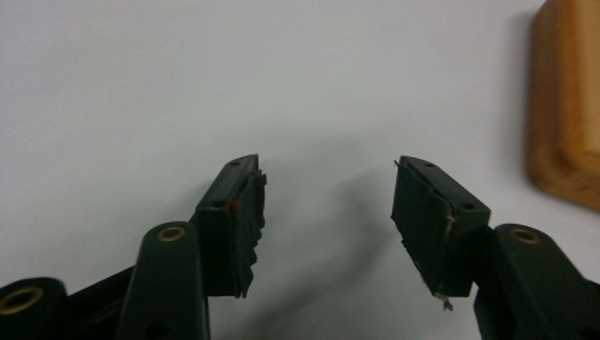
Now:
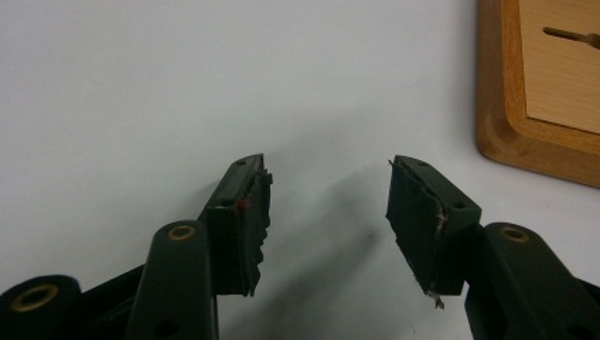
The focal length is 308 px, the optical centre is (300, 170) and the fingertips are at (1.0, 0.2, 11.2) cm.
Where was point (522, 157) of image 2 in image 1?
[581, 192]
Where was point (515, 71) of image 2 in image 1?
[574, 104]
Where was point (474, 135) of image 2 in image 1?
[525, 164]
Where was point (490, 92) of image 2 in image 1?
[544, 123]
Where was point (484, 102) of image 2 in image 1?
[536, 133]
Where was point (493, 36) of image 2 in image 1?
[548, 69]
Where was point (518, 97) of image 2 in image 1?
[577, 129]
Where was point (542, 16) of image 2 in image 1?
out of view
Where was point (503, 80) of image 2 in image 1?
[558, 111]
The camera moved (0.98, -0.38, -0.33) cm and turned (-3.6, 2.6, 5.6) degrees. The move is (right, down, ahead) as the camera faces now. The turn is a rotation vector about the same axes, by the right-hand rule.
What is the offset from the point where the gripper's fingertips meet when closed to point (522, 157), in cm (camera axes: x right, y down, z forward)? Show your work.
Same point in image 1: (581, 192)
Lens distortion: small
With the camera's turn undone = (581, 192) rotated by (3.6, -2.6, -5.6) degrees = (556, 146)
Disparity in x = 556 - 522 = 34 px
Pixels from centre = 556 - 300 = 256 px
Depth = (focal length · move right - pixels from centre · move ahead) / disparity = (308 · 0.98 - 256 · (-0.33)) / 34 = (301.84 - (-84.48)) / 34 = 386.32 / 34 = 11.4 cm
Right of the camera = (x - centre x) · depth / focal length = (522 - 300) · 11.4 / 308 = 8.2 cm
Down from the camera = (y - centre y) · depth / focal length = (157 - 170) · 11.4 / 308 = -0.5 cm
From the fingertips = (right, down, depth) - fingertips = (8.2, -0.5, 11.4) - (1.0, 0.2, 11.2) = (7.2, -0.7, 0.2) cm
If I closed now, would that point be between the fingertips? no
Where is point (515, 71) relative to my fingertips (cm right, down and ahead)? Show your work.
Same point in image 1: (574, 104)
Lens distortion: small
With the camera's turn undone = (574, 104) rotated by (3.6, -2.6, -5.6) degrees = (546, 61)
Disparity in x = 546 - 515 = 31 px
Pixels from centre = 546 - 300 = 246 px
Depth = (focal length · move right - pixels from centre · move ahead) / disparity = (308 · 0.98 - 246 · (-0.33)) / 31 = (301.84 - (-81.18)) / 31 = 383.02 / 31 = 12.4 cm
Right of the camera = (x - centre x) · depth / focal length = (515 - 300) · 12.4 / 308 = 8.7 cm
Down from the camera = (y - centre y) · depth / focal length = (71 - 170) · 12.4 / 308 = -4.0 cm
From the fingertips = (right, down, depth) - fingertips = (8.7, -4.0, 12.4) - (1.0, 0.2, 11.2) = (7.7, -4.2, 1.2) cm
If I closed now, would that point be between the fingertips? no
